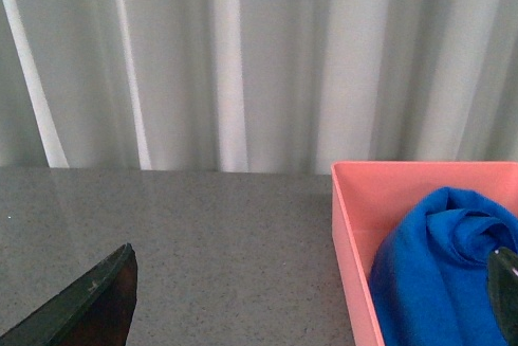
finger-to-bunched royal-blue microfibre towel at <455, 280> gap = 373 mm.
